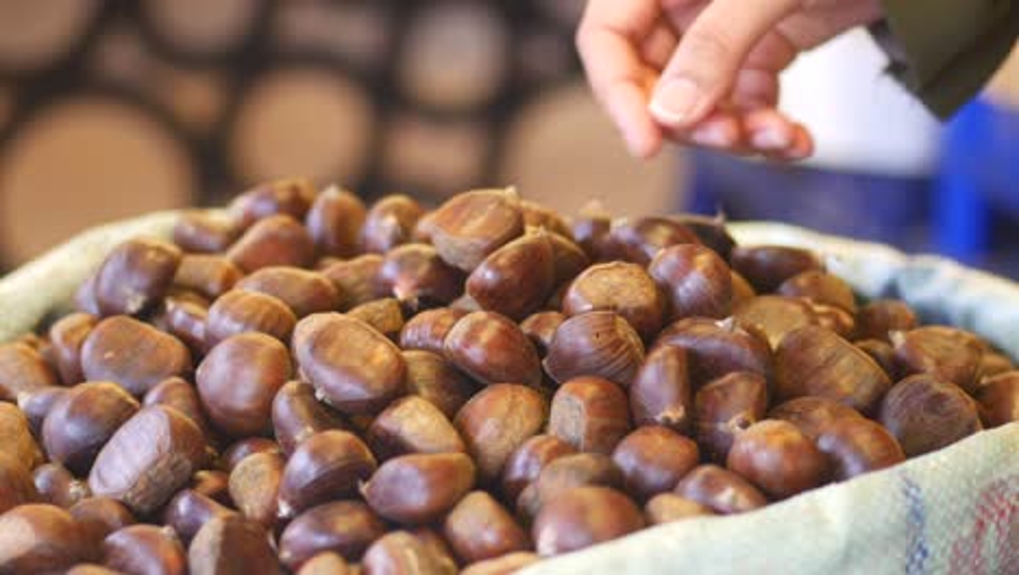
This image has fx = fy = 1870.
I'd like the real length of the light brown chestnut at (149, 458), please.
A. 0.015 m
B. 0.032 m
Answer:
B
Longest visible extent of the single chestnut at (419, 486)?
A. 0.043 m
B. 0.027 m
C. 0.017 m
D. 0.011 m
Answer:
B
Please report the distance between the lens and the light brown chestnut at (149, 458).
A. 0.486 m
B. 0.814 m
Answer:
A
